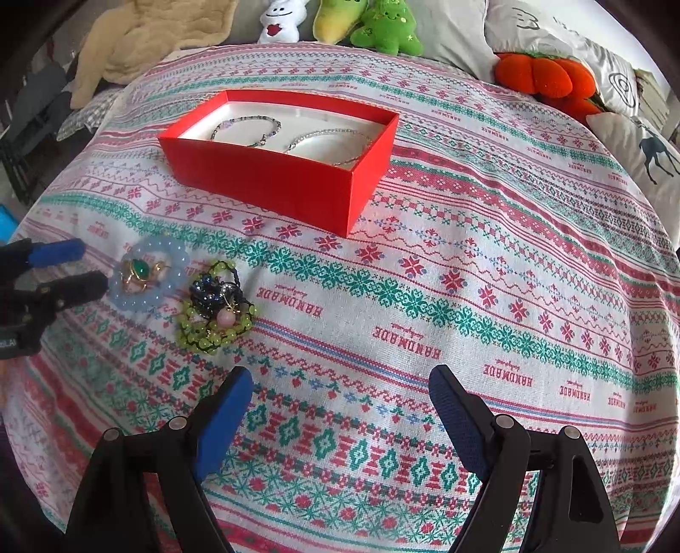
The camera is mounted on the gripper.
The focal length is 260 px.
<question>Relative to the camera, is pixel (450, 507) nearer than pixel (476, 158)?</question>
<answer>yes</answer>
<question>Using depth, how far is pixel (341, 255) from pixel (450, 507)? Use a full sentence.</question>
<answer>A string stretched from pixel (341, 255) to pixel (450, 507) would measure 16.4 cm.</answer>
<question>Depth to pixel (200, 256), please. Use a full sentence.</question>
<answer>The z-distance from the camera to pixel (200, 256) is 16.0 cm.</answer>
